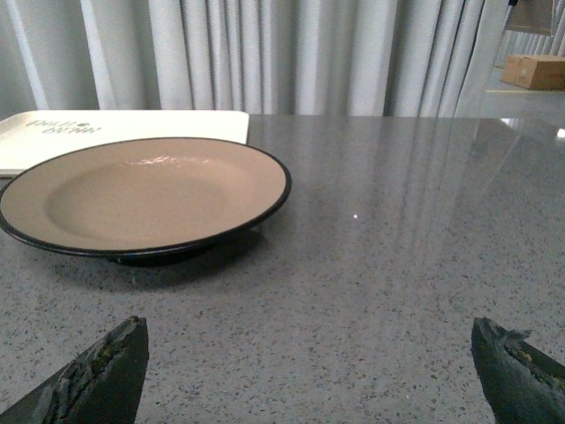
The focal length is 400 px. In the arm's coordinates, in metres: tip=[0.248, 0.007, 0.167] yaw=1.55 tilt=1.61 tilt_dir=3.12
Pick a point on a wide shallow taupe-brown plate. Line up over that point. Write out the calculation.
Wide shallow taupe-brown plate: pixel (143, 189)
Spot straight below the gripper: below the image
Offset right in the image ~ -0.129 m
Offset up in the image ~ 0.271 m
Image right, in the arm's axes = (cos(yaw), sin(yaw)) = (cos(1.55), sin(1.55)) = (0.021, 1.000)
Image up, in the arm's axes = (-sin(yaw), cos(yaw)) = (-1.000, 0.021)
Move = offset right * image right + offset up * image up = -0.129 * (0.021, 1.000) + 0.271 * (-1.000, 0.021) = (-0.274, -0.123) m
New position = tip + move = (0.248, 0.007) + (-0.274, -0.123) = (-0.026, -0.116) m
Distance to move = sqrt((-0.274)**2 + (-0.123)**2) = 0.300 m
Lined up to begin with (within 0.02 m)? 0.300 >= 0.02, so no
